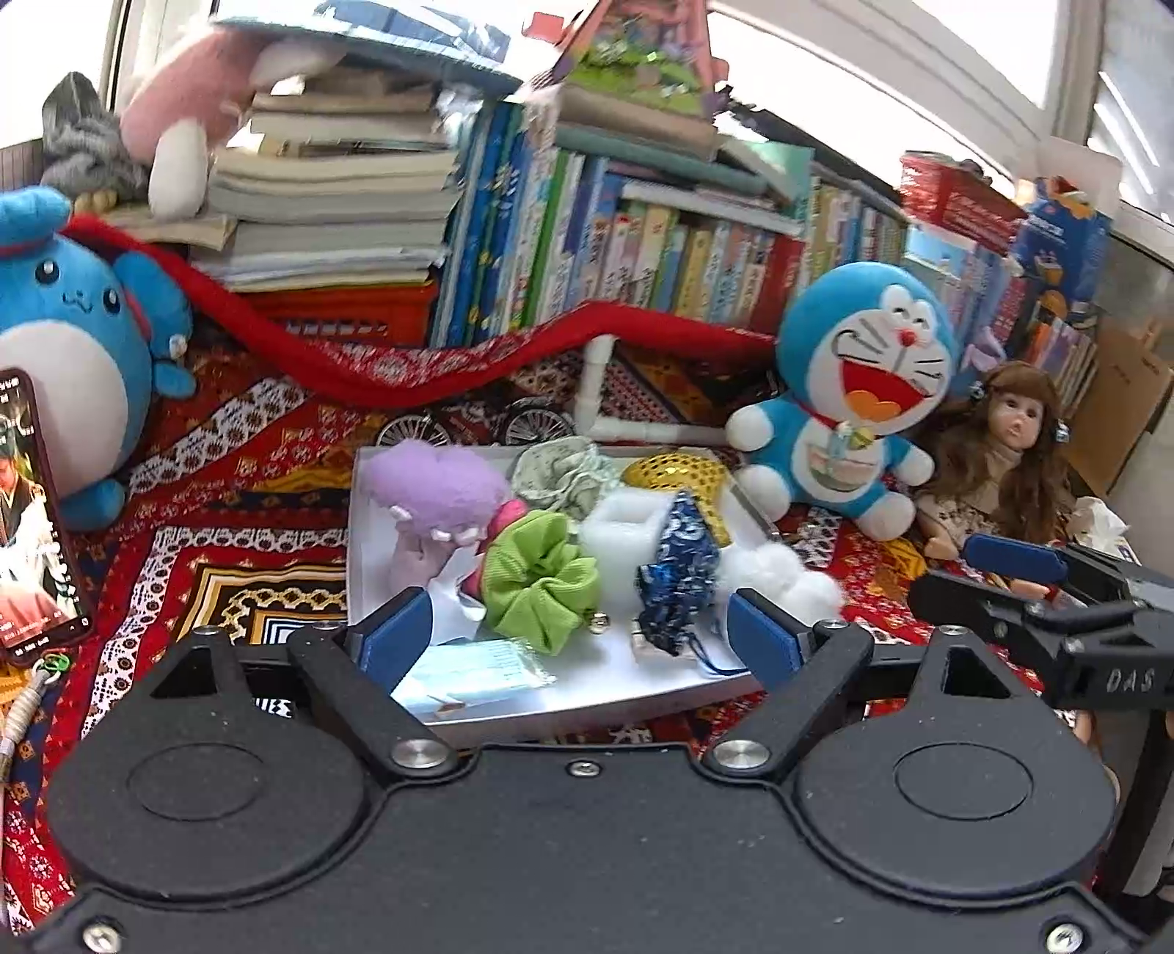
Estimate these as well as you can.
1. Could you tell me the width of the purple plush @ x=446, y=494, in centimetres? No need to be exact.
Around 8 cm, I'd say.
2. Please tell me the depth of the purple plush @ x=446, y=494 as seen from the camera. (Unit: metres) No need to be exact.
The depth is 0.29 m.
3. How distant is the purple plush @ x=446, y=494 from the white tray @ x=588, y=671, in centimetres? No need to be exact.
Around 13 cm, point to point.
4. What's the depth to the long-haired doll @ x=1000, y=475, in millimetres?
Somewhere near 485 mm.
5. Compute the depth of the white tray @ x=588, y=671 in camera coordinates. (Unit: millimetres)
Its depth is about 306 mm.
